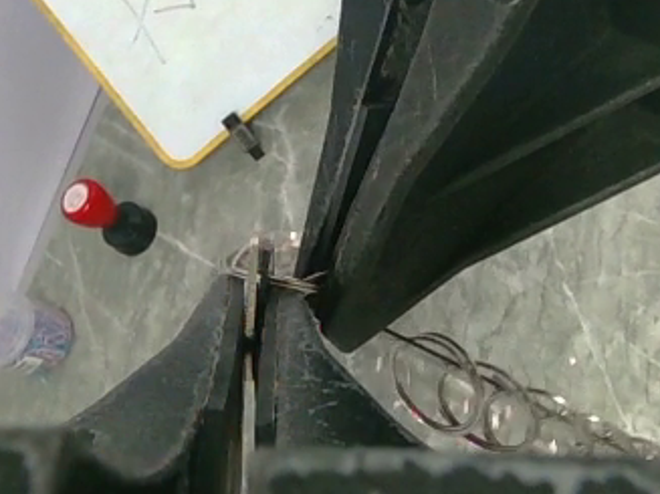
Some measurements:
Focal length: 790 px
Range to point (212, 301)? Round it. Answer: approximately 13 centimeters
Distance of point (227, 47) from the lens? Round it. Answer: approximately 60 centimeters
How far is point (531, 186) from me, looking through this camera? Round it. Answer: approximately 16 centimeters
Please tell me whether point (128, 295) or point (588, 93) is farther from the camera. Answer: point (128, 295)
Point (380, 196) and point (15, 214): which is further from the camera? Answer: point (15, 214)
Say how far point (212, 301) is from point (227, 47). Round it. Answer: approximately 50 centimeters
Point (588, 93) is how far from point (15, 214)? Round it. Answer: approximately 64 centimeters
Tell me how far it is between point (531, 186) and point (128, 295). Round it. Answer: approximately 51 centimeters
